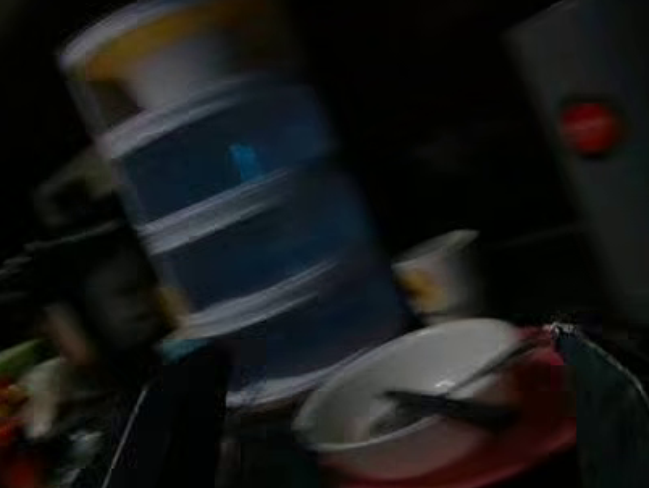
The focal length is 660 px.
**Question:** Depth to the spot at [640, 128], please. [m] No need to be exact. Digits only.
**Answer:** 0.42

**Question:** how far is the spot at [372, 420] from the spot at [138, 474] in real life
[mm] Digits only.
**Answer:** 410

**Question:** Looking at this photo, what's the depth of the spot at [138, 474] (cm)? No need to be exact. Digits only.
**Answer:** 7

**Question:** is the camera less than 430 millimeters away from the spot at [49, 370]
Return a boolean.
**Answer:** false

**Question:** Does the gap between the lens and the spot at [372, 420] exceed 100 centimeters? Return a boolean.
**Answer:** false

